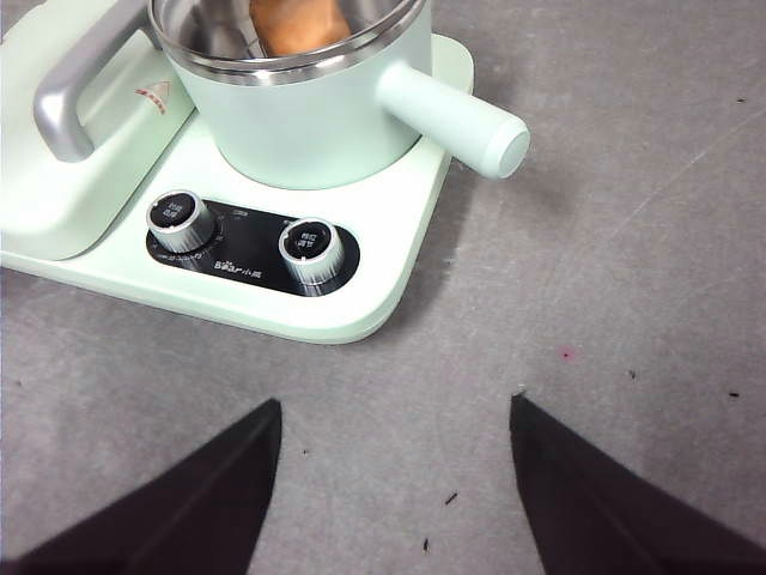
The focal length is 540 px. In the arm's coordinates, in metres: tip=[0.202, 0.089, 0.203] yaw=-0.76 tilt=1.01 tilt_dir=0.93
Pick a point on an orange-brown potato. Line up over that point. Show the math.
Orange-brown potato: at (295, 20)
Where the gripper would land: (456, 561)
Gap right in the image ≈ -0.062 m
Gap up in the image ≈ 0.241 m
Image right, in the arm's axes = (cos(yaw), sin(yaw)) = (cos(-0.76), sin(-0.76)) = (0.725, -0.689)
Image up, in the arm's axes = (-sin(yaw), cos(yaw)) = (0.689, 0.725)
Move = gap right * image right + gap up * image up = -0.062 * (0.725, -0.689) + 0.241 * (0.689, 0.725) = (0.121, 0.217) m
Target = tip + move = (0.202, 0.089) + (0.121, 0.217) = (0.323, 0.306) m
Distance to move = sqrt(0.121^2 + 0.217^2) = 0.248 m
Lined up already (within 0.02 m)? 0.248 >= 0.02, so no
